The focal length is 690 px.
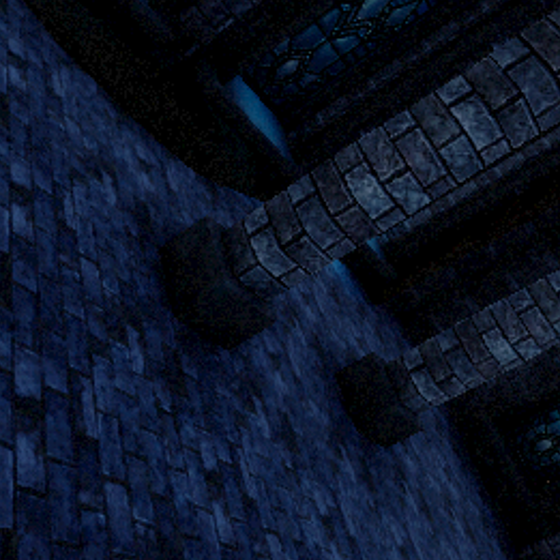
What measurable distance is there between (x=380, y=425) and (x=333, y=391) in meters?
0.58

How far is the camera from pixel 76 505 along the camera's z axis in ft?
10.2

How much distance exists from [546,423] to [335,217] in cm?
836

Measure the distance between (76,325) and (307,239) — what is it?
176cm

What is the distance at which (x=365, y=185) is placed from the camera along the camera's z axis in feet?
15.3

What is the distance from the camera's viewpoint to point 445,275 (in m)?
12.6

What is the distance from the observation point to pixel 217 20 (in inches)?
288

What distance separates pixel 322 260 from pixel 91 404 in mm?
2108

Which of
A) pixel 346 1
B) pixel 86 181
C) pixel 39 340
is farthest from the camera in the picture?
pixel 346 1

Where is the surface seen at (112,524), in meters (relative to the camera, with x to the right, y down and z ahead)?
(-0.80, 1.14, 3.28)

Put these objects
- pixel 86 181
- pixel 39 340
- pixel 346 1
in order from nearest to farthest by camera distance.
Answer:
pixel 39 340, pixel 86 181, pixel 346 1

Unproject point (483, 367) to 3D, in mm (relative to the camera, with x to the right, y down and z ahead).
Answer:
(1979, 837, 7095)

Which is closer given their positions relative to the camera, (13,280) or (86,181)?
(13,280)

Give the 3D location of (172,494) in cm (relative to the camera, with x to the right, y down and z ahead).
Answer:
(-61, 116, 383)

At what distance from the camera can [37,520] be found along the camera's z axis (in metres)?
2.88

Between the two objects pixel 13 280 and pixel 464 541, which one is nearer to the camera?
pixel 13 280

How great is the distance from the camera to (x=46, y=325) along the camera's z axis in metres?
3.60

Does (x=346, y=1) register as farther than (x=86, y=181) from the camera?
Yes

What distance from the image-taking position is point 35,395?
3.25 m

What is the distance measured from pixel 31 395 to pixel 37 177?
1687 millimetres

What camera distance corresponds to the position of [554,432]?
11.6 metres

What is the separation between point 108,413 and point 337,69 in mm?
6471

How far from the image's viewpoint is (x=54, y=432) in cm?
324
